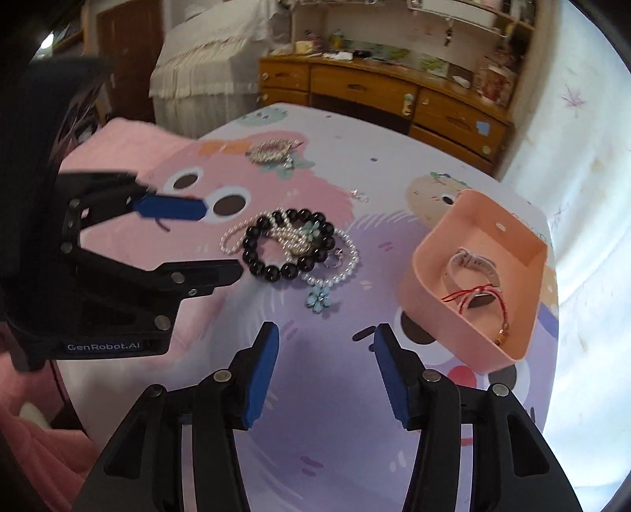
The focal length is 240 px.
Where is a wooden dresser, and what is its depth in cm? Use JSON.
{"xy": [445, 116], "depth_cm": 67.0}
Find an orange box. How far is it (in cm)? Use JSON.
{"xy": [476, 225], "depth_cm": 27.5}
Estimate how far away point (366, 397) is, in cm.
16.6
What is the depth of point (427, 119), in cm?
72.7
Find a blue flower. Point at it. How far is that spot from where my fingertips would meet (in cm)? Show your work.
Where the fingertips would meet: pixel (327, 335), depth ≈ 12.9 cm
Blue flower: pixel (318, 299), depth ≈ 21.1 cm
Forward = object depth − fingertip depth = 21.1 − 12.9 = 8.2 cm
Right of the fingertips ≈ -0.7 cm
Down from the fingertips ≈ -1.0 cm
Distance = √(forward² + right² + down²) = √(8.2² + (-0.7)² + (-1.0)²) = 8.3 cm
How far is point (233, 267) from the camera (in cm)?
14.4
